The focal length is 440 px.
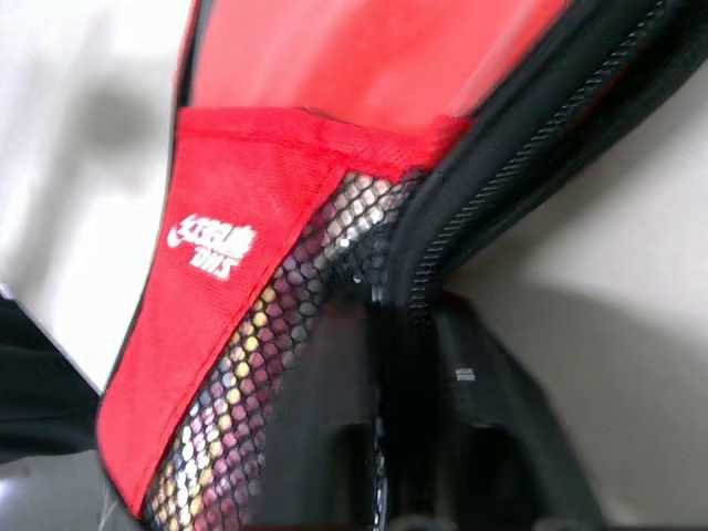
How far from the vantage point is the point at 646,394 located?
7.8 cm

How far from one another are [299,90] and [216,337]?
7.1cm

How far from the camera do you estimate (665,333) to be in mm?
78

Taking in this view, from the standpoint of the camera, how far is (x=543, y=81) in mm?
65

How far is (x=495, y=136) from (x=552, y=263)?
0.034 meters

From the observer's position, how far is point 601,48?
65 mm

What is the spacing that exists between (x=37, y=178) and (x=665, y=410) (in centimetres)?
34.4

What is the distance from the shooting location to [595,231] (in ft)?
0.279

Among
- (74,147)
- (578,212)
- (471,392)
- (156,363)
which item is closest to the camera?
(471,392)

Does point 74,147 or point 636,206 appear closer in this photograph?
point 636,206

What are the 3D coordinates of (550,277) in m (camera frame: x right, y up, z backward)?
(0.041, -0.002, -0.088)

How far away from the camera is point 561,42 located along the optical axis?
0.064 metres

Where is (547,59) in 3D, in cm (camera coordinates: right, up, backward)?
(3.0, 3.1, -6.5)

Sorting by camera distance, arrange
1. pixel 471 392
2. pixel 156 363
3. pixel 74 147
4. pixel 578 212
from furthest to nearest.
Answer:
pixel 74 147, pixel 156 363, pixel 578 212, pixel 471 392

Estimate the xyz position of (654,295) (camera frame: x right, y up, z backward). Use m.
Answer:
(0.056, -0.005, -0.079)

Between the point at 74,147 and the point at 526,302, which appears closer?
the point at 526,302

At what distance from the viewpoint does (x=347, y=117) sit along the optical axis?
4.15 inches

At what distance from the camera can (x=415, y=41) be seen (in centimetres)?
9.8

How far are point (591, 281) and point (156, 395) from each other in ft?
0.348

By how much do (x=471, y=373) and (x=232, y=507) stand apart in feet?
0.210

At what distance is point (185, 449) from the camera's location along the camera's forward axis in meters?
0.102

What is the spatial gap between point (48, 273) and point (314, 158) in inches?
8.94
